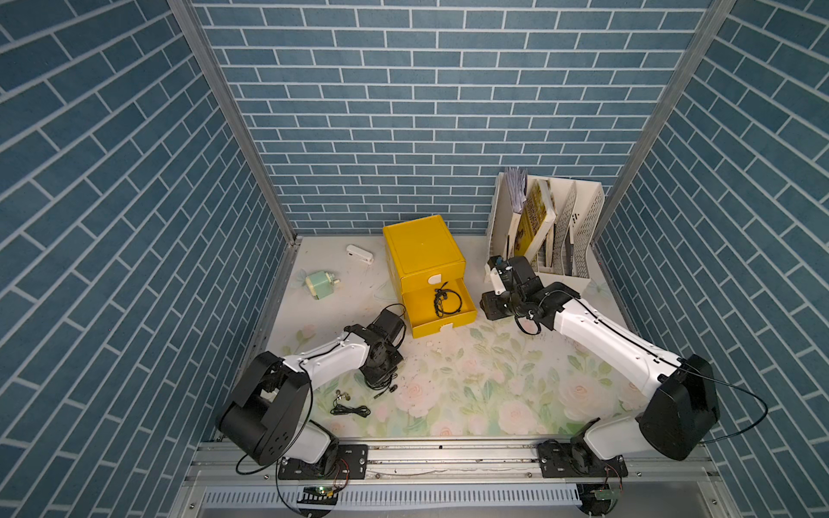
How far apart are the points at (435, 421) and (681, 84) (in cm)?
108.2
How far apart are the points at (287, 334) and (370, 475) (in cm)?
46.6
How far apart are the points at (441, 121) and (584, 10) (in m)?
0.412
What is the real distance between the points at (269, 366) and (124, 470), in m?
0.421
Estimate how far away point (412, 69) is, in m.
0.820
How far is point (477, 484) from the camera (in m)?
0.731
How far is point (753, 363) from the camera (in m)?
0.657
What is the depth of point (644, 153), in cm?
98.6
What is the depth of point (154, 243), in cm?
64.6
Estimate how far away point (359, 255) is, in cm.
113.9
